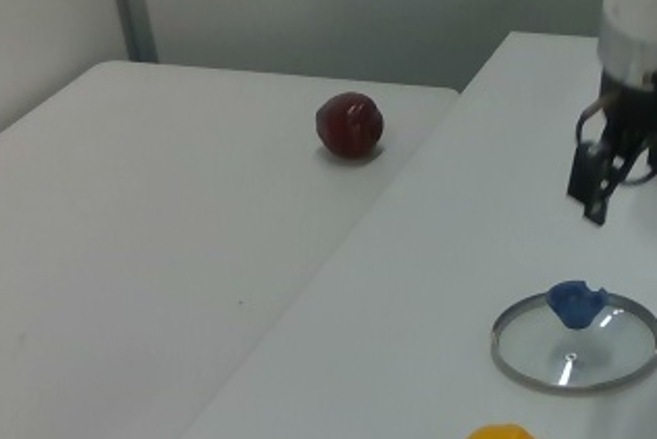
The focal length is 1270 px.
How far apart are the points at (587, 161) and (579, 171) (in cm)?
1.6
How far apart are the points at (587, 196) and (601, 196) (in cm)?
2.2
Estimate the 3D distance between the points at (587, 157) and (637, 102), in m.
0.063
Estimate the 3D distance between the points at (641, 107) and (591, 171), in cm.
7.0
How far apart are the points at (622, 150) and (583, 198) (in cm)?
5.3
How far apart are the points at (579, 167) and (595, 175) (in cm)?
1.8
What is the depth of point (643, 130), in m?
1.050
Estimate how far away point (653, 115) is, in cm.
103.6
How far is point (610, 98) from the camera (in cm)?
104.5
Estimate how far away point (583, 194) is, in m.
1.096
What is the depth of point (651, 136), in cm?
110.2
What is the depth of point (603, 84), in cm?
104.5
